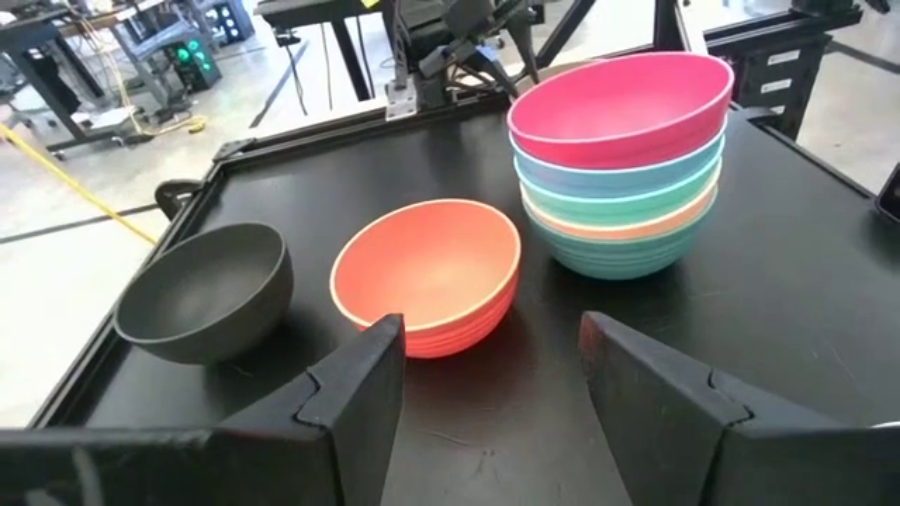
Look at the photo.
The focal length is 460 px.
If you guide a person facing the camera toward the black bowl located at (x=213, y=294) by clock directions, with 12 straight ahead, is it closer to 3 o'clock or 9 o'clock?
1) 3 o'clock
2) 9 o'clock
1) 3 o'clock

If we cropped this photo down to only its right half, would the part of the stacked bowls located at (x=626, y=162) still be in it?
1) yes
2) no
1) yes

